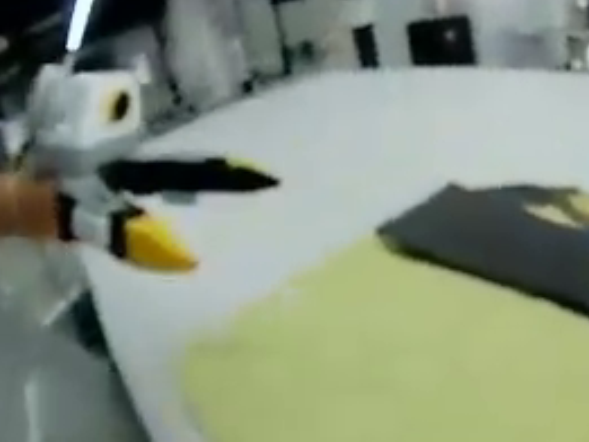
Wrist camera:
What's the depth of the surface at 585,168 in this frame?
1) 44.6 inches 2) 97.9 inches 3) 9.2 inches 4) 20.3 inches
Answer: 4
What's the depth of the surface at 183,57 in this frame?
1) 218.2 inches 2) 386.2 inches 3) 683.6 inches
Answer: 1
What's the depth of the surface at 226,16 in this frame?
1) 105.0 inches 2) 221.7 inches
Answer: 2
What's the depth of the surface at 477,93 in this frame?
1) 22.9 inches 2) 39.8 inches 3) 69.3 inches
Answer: 2
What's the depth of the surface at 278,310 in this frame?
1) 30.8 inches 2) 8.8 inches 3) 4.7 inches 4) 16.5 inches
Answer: 4
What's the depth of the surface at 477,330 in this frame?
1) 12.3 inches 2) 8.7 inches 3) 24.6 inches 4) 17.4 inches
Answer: 1
